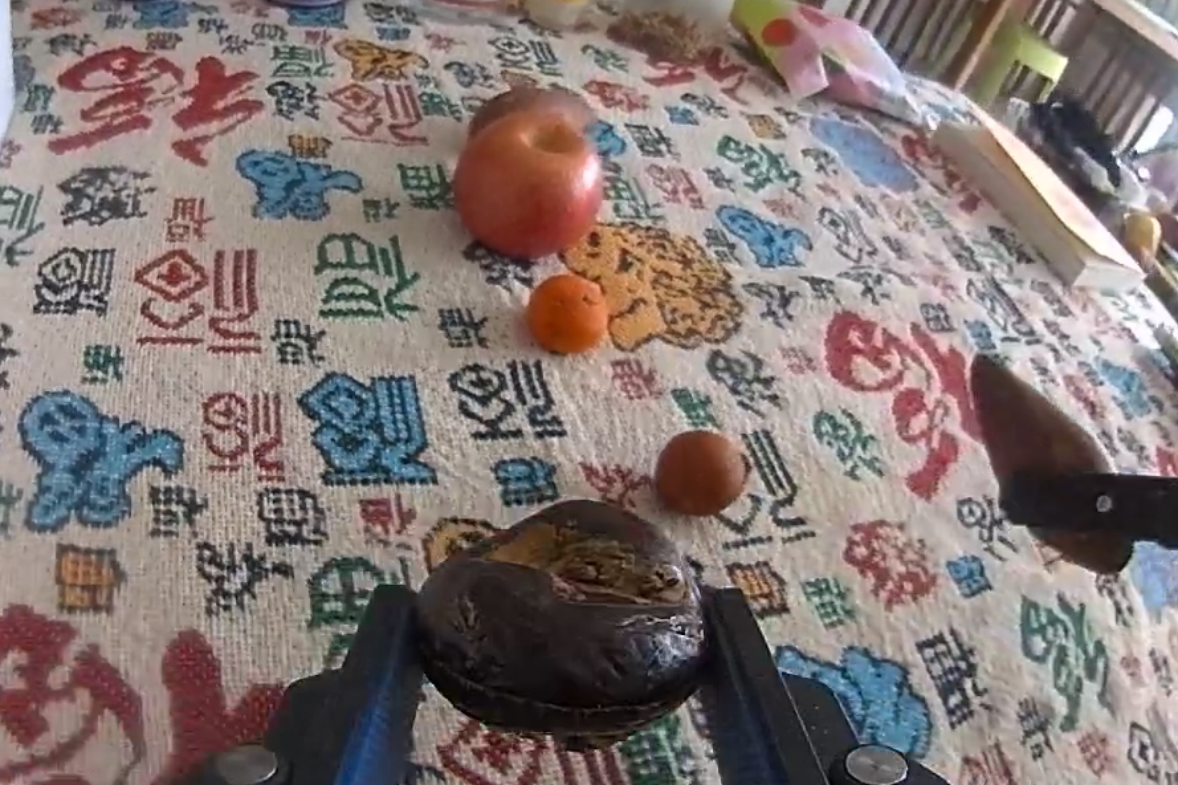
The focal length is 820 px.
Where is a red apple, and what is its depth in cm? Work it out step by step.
Position in the image: (532, 170)
Edge pixels: (464, 222), (593, 148)
Apparent span = √((593 − 464)² + (222 − 148)²) = 149 px
Actual span ≈ 6.5 cm
Distance = focal length × actual span / apparent span = 820 × 6.5 / 149 = 35.8 cm
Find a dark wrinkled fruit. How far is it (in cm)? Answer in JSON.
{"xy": [567, 625], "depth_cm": 10.3}
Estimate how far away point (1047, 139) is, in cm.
89.3
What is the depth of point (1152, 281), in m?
0.770
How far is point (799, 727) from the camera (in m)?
0.085
